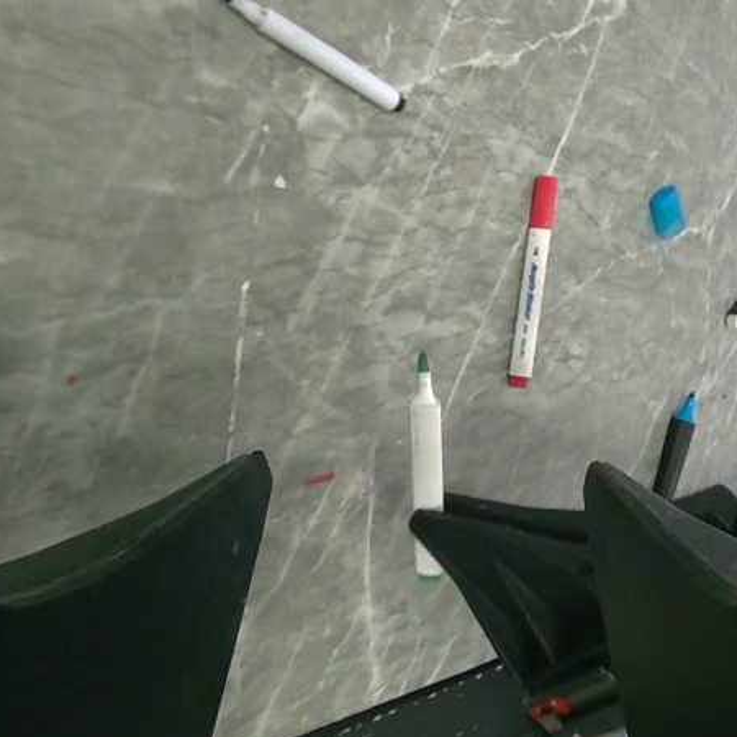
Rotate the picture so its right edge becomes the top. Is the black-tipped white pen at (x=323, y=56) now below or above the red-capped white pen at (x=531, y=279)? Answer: below
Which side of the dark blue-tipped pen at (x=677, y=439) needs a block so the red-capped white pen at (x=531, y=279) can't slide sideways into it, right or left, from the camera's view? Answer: left
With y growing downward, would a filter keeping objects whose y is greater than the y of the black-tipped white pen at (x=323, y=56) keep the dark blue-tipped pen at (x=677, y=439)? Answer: yes
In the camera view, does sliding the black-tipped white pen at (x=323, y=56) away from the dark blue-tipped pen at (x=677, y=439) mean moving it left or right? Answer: left
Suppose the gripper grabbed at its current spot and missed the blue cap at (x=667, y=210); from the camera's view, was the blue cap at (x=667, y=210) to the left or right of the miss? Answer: right
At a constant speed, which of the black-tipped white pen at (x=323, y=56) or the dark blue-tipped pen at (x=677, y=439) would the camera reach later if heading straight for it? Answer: the dark blue-tipped pen
